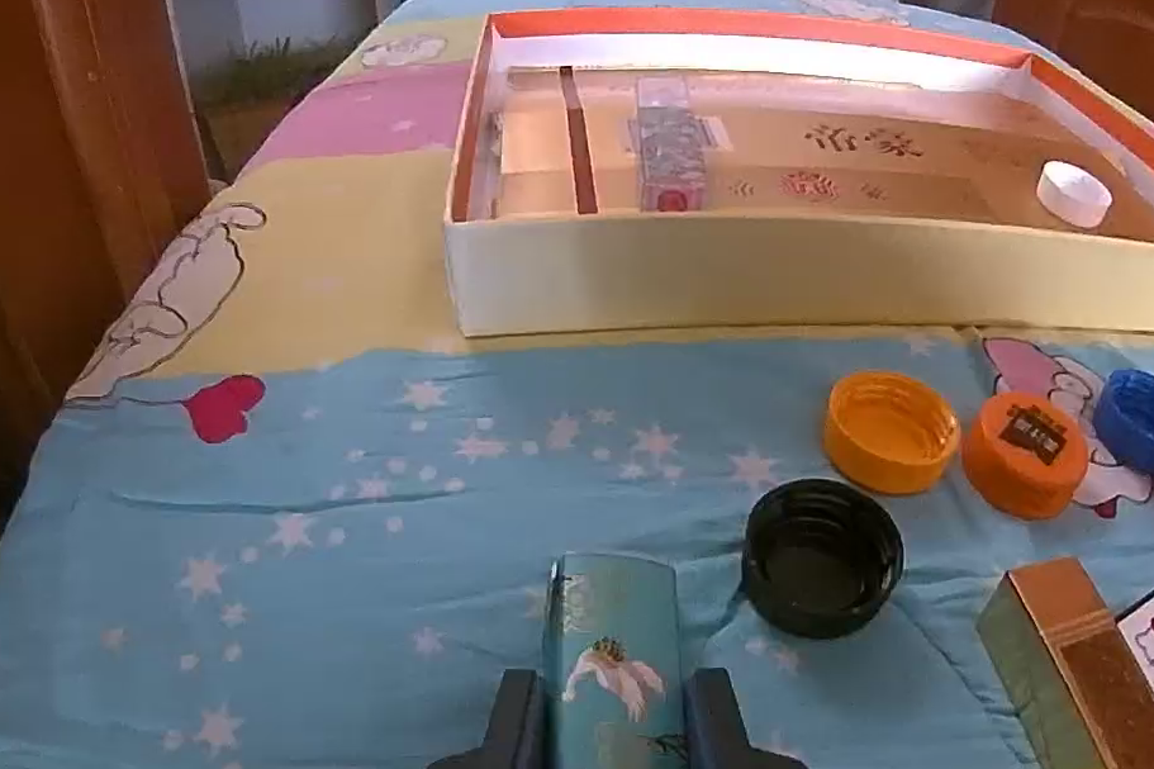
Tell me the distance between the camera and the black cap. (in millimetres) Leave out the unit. 144
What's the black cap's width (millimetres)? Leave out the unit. 30
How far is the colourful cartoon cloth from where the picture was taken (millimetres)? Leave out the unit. 140
